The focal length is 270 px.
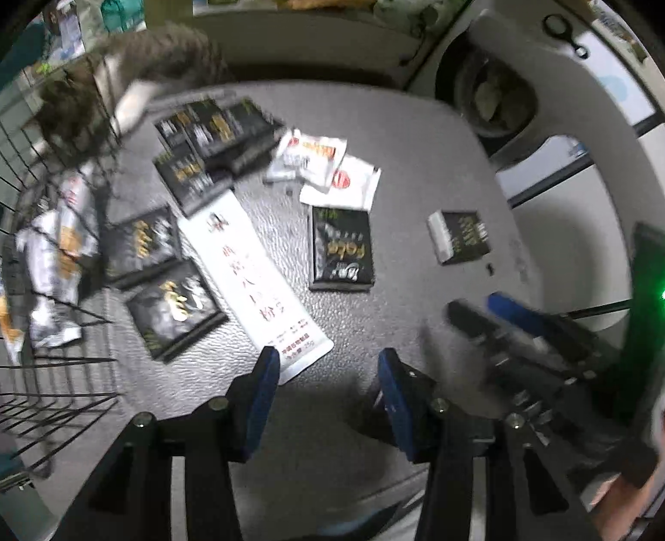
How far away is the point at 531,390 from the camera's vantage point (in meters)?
0.123

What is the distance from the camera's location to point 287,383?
0.177 metres

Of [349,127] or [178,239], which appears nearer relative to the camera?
[178,239]

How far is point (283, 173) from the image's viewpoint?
0.220 m

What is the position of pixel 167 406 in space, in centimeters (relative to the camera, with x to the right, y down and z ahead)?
(-12.1, 9.8, 14.7)

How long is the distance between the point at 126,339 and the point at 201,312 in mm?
74

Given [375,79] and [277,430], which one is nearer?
[277,430]

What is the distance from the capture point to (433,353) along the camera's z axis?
0.214 m

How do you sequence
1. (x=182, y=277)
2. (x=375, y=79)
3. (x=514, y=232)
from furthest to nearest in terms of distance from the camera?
(x=375, y=79) → (x=514, y=232) → (x=182, y=277)

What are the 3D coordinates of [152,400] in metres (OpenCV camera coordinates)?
(-0.134, 0.095, 0.145)

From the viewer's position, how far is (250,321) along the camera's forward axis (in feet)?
0.595

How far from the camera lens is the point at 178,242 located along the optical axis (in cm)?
18.0

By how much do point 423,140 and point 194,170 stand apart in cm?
25.4

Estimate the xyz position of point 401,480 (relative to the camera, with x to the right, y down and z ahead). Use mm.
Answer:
(63, 186, 176)

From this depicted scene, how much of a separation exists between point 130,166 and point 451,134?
0.386m

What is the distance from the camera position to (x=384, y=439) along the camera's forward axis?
18.2 centimetres

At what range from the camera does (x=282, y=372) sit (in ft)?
0.582

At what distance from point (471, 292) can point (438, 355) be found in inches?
3.00

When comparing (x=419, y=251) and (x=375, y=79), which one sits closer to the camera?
(x=419, y=251)

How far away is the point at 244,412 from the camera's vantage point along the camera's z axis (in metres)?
0.071

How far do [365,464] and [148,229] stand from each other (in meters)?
0.260

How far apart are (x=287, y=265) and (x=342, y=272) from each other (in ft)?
0.136

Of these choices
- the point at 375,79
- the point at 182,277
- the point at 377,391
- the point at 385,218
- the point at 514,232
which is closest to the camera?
the point at 182,277
